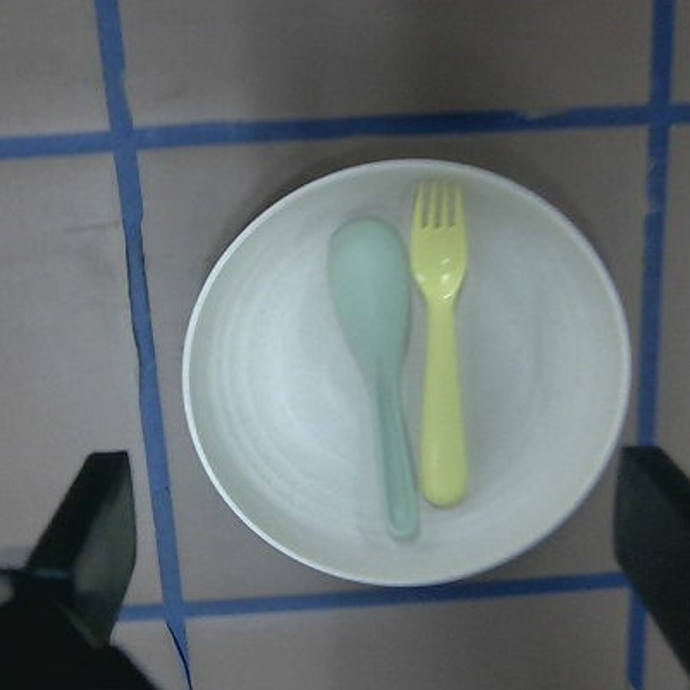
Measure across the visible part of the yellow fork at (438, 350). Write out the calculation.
Actual size ≈ 16.0 cm
Edge pixels: (437, 181), (439, 504)
Size in pixels = √((439 - 437)² + (504 - 181)²) = 323 px
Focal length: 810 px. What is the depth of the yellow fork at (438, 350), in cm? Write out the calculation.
Depth = focal length × actual size / size in pixels = 810 × 16.0 / 323 = 40.1 cm
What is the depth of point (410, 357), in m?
0.39
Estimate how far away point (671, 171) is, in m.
0.37
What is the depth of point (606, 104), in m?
0.36
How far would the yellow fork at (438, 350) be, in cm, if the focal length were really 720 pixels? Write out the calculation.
Depth = focal length × actual size / size in pixels = 720 × 16.0 / 323 = 35.7 cm
